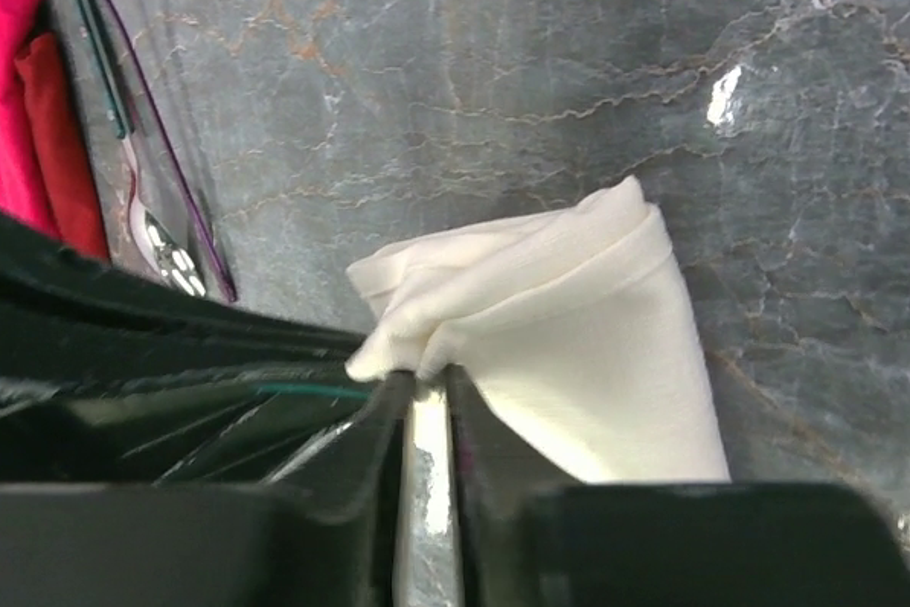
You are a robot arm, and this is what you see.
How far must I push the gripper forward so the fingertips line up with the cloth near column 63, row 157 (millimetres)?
Along the gripper's pointing direction, the cloth near column 63, row 157 lies ahead of the fingertips by 233 mm.

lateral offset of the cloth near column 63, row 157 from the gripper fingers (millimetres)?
The left/right displacement of the cloth near column 63, row 157 relative to the tool tip is 236 mm to the left.

